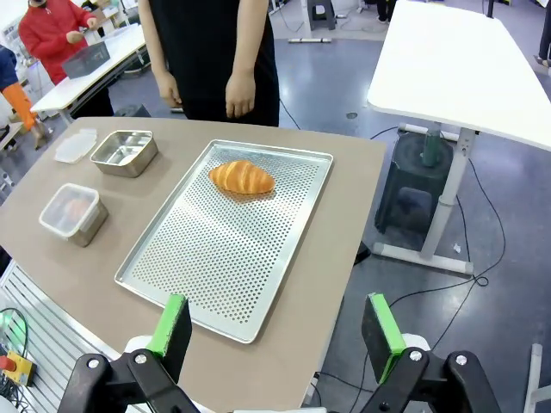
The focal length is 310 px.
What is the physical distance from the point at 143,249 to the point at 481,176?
71.93 inches

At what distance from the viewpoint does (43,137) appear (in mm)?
2716

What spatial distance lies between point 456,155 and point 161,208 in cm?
85.0

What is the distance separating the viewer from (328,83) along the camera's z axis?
2487 mm

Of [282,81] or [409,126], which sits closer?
[409,126]

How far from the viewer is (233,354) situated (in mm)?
427

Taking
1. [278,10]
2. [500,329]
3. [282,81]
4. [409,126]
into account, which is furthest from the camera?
[278,10]

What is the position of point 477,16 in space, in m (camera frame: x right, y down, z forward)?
(1.045, -1.019, 1.137)

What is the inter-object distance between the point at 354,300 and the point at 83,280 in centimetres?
112.5

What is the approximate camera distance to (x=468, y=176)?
1606 mm

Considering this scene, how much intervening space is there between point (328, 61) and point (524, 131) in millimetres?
2512

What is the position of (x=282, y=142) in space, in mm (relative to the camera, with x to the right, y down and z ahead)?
(15, -161, 701)

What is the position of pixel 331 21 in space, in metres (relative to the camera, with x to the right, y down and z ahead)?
(0.683, -2.361, 3.294)

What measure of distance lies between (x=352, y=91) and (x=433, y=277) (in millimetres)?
1671

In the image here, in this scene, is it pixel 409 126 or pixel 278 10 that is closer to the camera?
pixel 409 126

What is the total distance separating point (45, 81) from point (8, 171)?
1.189 metres

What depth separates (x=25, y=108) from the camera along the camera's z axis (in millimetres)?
2431

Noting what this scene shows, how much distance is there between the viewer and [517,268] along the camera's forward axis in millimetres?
1209

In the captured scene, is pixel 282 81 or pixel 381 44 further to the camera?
pixel 381 44

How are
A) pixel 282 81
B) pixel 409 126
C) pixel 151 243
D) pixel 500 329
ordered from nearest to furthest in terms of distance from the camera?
pixel 151 243, pixel 500 329, pixel 409 126, pixel 282 81

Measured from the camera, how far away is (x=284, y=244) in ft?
1.731

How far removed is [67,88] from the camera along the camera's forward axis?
57.12 inches

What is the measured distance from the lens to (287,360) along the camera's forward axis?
0.409 m
